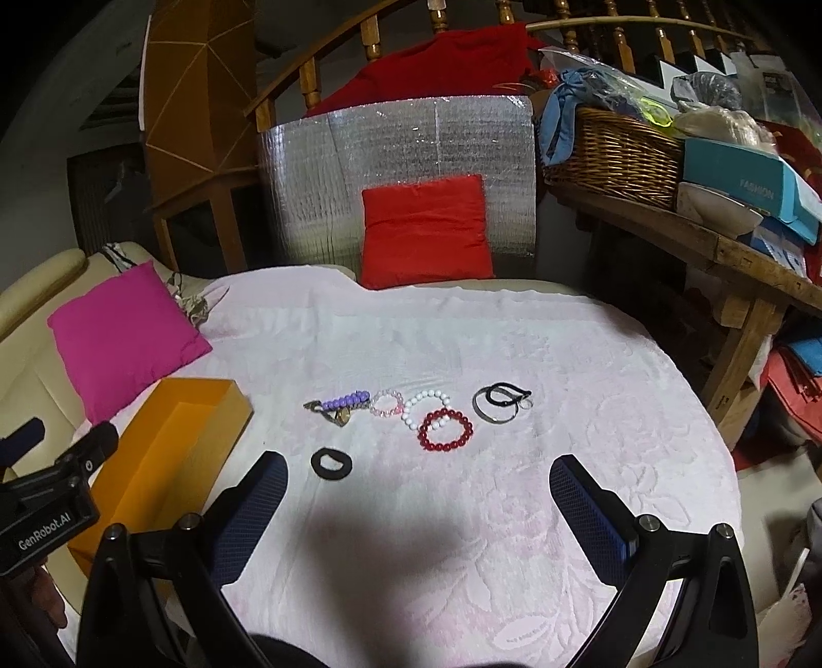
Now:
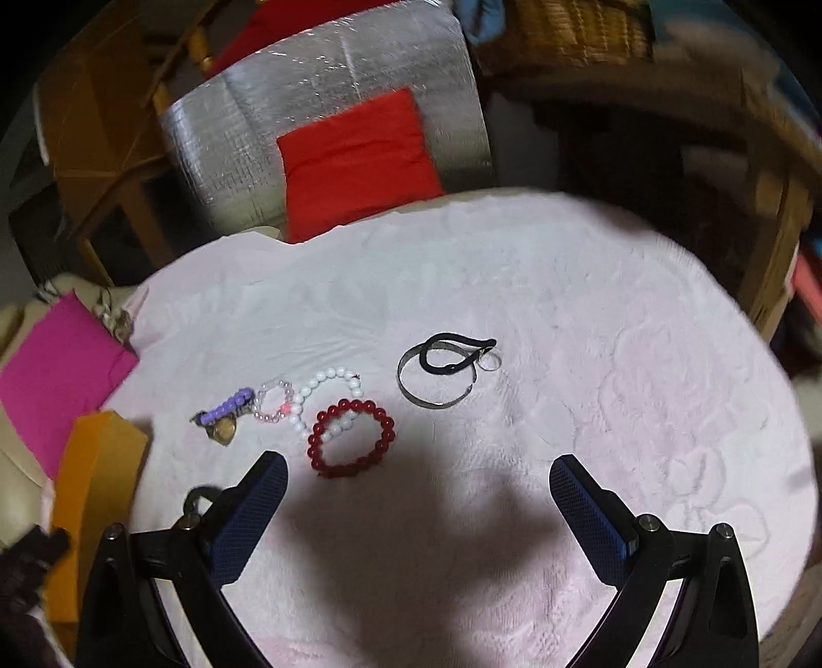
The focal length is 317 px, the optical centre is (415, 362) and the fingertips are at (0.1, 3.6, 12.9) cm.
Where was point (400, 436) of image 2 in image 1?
[474, 434]
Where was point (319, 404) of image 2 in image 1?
[423, 410]
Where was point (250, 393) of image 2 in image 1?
[367, 395]
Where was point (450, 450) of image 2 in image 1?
[502, 444]
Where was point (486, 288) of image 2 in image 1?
[526, 360]
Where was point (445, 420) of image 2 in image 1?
[500, 429]
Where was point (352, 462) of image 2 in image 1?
[447, 443]
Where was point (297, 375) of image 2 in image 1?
[404, 390]
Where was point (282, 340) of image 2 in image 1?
[382, 365]
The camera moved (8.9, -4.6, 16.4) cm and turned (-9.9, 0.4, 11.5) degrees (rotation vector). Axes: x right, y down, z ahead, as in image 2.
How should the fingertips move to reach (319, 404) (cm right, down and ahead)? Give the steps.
Match in image 1: (423, 410)
Lens distortion: small
Corrected for the turn = (423, 410) rotated by (9.9, -0.4, -11.5) degrees = (425, 353)
Disparity in x = 425 - 319 = 106 px
Pixels from centre = 425 - 415 = 10 px
Depth = (focal length * move right - pixels from centre * move ahead) / disparity = (317 * 8.9 - 10 * 16.4) / 106 = (2821.3 - 164) / 106 = 2657.3 / 106 = 25.1 cm
Right of the camera ~ -8.0 cm
Down from the camera ~ 3.5 cm
Offset = (right, down, depth) - fingertips = (-8.0, 3.5, 25.1) - (0.1, 3.6, 12.9) = (-8.1, -0.1, 12.2) cm
Between the fingers? no
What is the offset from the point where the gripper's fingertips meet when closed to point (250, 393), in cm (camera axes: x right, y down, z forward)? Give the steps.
Match in image 1: (367, 395)
Lens distortion: too large to triangulate
Depth ~ 26.3 cm
Right of the camera ~ -15.3 cm
Down from the camera ~ 2.9 cm
Offset = (right, down, depth) - fingertips = (-15.3, 2.9, 26.3) - (0.1, 3.6, 12.9) = (-15.4, -0.7, 13.4) cm
Between the fingers? no
